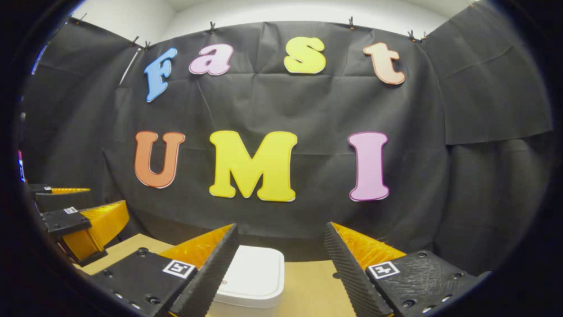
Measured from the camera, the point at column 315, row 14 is 74.4 centimeters away.
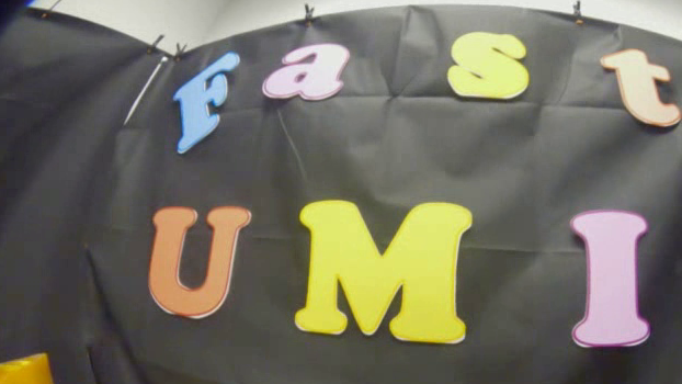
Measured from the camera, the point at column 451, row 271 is 62.5 centimeters away.
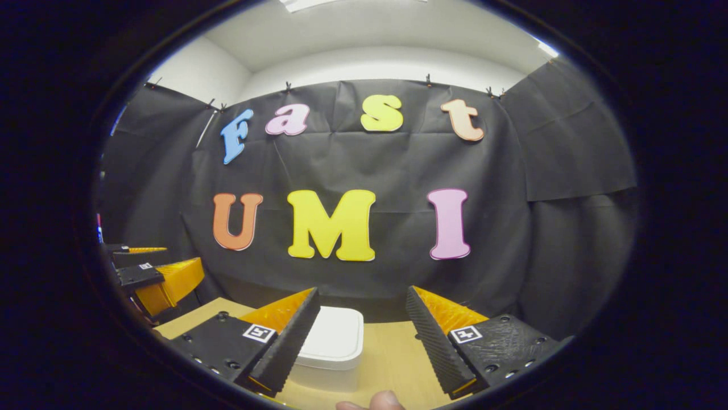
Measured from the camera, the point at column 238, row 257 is 65.3 centimeters away.
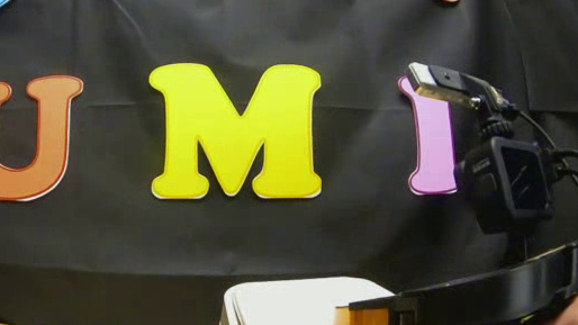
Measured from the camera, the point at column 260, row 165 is 70.2 centimeters away.
